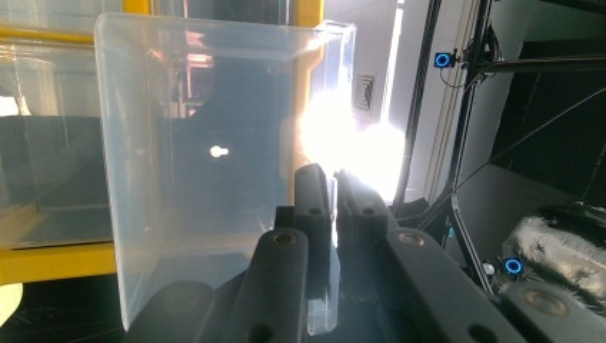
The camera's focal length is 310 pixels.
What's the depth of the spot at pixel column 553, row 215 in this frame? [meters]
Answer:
about 2.002 meters
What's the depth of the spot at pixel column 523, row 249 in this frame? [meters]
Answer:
about 2.076 meters
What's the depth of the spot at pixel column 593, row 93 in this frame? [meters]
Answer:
about 1.731 meters
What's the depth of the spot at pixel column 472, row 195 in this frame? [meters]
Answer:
about 2.336 meters
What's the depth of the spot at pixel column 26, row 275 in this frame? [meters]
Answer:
about 0.178 meters
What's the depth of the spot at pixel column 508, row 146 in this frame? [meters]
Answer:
about 2.153 meters
